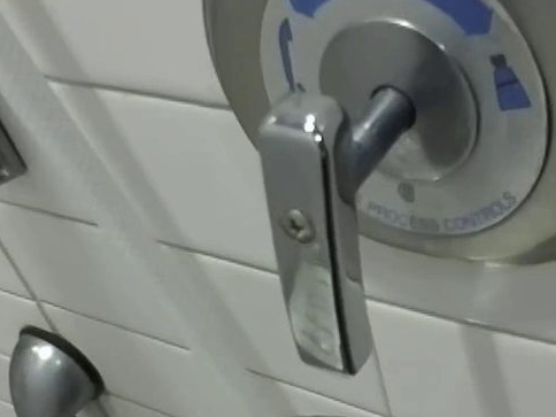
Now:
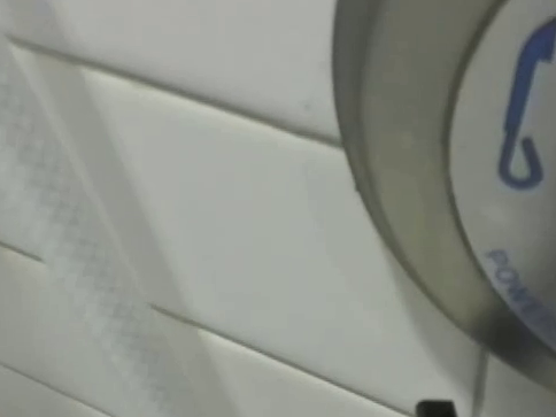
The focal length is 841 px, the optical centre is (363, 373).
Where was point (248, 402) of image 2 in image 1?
[234, 301]
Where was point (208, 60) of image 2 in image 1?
[157, 72]
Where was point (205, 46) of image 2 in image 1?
[154, 64]
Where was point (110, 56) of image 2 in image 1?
[109, 79]
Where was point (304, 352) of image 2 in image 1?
[253, 253]
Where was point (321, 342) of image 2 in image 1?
[260, 243]
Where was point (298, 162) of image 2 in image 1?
[215, 124]
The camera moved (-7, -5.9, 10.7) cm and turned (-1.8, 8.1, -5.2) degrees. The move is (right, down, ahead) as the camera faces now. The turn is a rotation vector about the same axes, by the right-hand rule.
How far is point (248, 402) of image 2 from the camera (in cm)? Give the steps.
Same point in image 1: (234, 301)
Lens distortion: small
Without the rotation = (234, 301) rotated by (1.8, -8.1, 5.2) degrees = (117, 254)
Shift in y = 254 - 402 = -148 px
Pixels from centre = 254 - 373 = -119 px
Depth = (focal length × move down - pixels from centre × move ahead) / shift = (841 × (-5.9) - (-119) × 10.7) / (-148) = (-4961.9 - (-1273.3)) / (-148) = -3688.6 / (-148) = 24.9 cm
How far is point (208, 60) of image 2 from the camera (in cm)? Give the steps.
Same point in image 1: (157, 72)
Lens distortion: small
Without the rotation = (157, 72) rotated by (1.8, -8.1, 5.2) degrees = (54, 4)
Shift in x = 54 - 208 = -154 px
Pixels from centre = 54 - 363 = -309 px
Depth = (focal length × move right - pixels from centre × move ahead) / shift = (841 × (-7) - (-309) × 10.7) / (-154) = (-5887 - (-3306.3)) / (-154) = -2580.7 / (-154) = 16.8 cm
